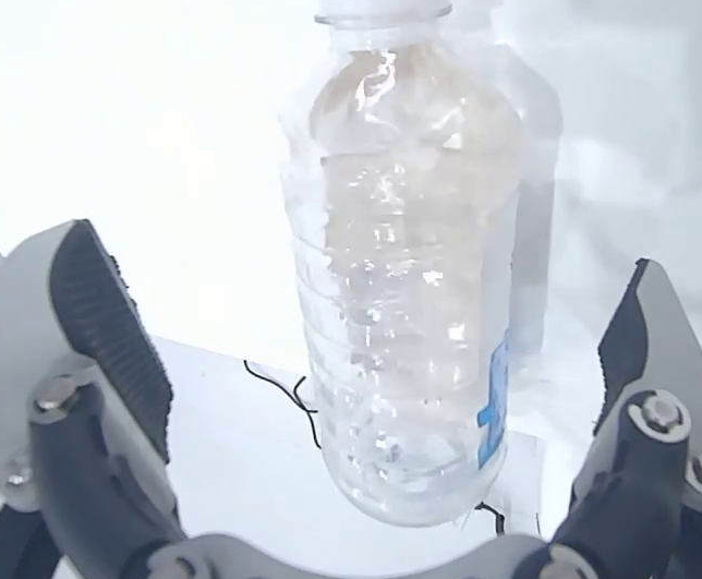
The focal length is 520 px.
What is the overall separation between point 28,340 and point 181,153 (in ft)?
0.46

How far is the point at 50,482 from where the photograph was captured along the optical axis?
0.234 feet

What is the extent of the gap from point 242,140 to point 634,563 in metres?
0.17

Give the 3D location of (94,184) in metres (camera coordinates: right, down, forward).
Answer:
(-0.121, -0.049, 0.245)

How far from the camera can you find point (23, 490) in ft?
0.25

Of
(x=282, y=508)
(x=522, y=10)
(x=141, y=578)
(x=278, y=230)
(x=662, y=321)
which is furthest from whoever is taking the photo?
(x=282, y=508)

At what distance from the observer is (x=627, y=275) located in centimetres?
16.2

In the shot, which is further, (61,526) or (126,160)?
(126,160)

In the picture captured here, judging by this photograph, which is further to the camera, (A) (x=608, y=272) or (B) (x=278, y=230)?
(B) (x=278, y=230)

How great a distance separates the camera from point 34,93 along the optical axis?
225 millimetres

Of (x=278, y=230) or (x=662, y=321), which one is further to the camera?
(x=278, y=230)

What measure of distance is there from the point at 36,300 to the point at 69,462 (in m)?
0.03

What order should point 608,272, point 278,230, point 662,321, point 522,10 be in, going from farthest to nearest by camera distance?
point 278,230 → point 608,272 → point 522,10 → point 662,321

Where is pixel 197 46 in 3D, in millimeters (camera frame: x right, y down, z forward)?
(-54, -85, 176)

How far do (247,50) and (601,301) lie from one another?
0.14m

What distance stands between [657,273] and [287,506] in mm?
1693

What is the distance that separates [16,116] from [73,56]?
6.0cm

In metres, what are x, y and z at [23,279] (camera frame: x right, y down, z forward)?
(-0.059, -0.002, 0.094)

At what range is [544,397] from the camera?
206 millimetres

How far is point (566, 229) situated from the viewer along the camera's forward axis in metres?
0.16

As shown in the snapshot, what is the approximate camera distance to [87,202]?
0.837 ft

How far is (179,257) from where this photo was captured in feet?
0.82

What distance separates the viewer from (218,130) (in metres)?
0.19
